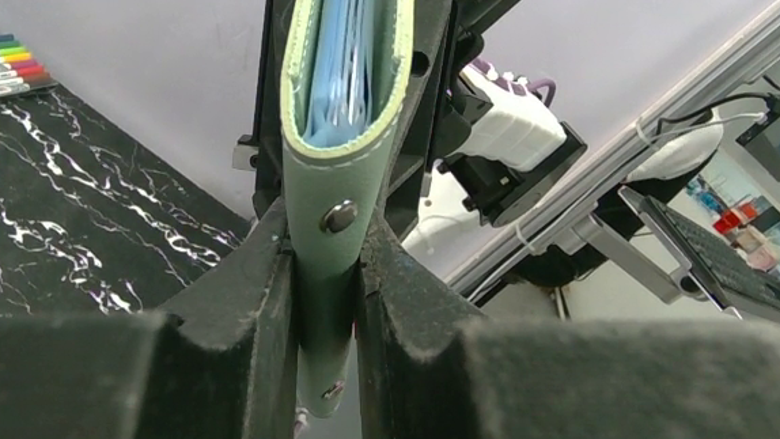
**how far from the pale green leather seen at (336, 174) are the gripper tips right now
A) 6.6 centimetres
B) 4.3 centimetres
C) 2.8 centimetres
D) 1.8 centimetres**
A

